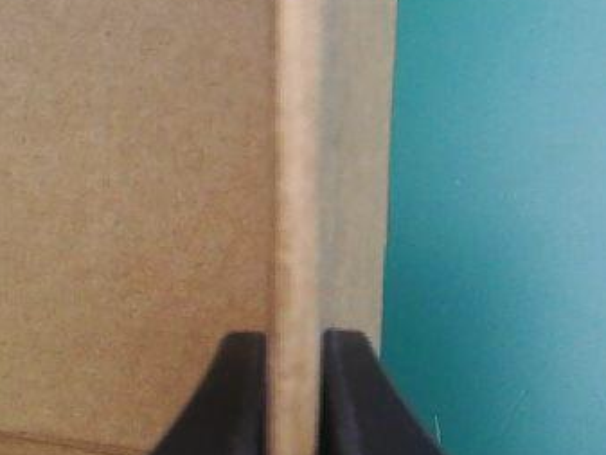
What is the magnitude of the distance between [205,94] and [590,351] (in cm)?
22.3

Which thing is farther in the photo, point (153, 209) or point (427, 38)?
point (427, 38)

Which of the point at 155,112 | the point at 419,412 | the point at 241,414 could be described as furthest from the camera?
the point at 419,412

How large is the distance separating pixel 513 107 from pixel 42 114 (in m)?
0.241

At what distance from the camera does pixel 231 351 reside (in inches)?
4.39

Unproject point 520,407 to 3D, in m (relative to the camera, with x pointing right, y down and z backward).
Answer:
(0.083, 0.068, -0.349)

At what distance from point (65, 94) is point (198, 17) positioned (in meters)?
0.035

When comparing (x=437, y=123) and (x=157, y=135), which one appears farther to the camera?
(x=437, y=123)

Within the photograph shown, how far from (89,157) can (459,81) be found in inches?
9.31

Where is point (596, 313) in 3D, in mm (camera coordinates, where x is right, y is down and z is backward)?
(113, 33, -350)

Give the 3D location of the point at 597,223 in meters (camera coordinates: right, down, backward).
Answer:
(0.117, -0.002, -0.358)

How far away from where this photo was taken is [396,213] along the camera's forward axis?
0.382 metres

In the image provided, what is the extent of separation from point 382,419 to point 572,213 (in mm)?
286

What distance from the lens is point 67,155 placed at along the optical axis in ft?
0.628

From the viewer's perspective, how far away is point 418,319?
368mm

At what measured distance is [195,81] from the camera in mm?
181

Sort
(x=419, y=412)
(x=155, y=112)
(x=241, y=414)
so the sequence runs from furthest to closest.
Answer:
(x=419, y=412) > (x=155, y=112) > (x=241, y=414)

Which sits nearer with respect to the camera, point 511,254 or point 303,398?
point 303,398

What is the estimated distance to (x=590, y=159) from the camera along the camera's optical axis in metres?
0.366

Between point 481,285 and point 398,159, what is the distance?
6.6 cm

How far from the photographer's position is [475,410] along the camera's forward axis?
0.353 m

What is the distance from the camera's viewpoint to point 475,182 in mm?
377

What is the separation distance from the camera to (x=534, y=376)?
0.350 m
